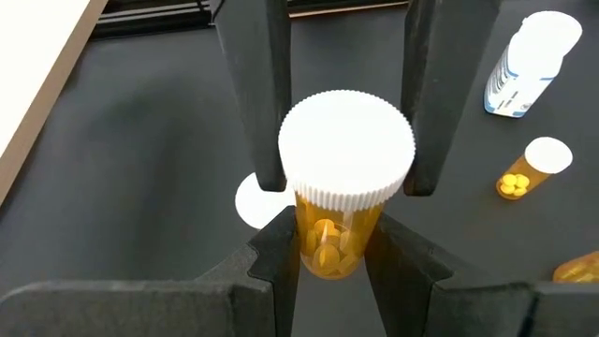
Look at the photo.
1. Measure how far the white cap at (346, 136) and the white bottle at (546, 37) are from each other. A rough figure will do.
27 cm.
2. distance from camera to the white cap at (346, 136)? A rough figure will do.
6 cm.
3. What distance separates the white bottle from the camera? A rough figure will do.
24 cm.
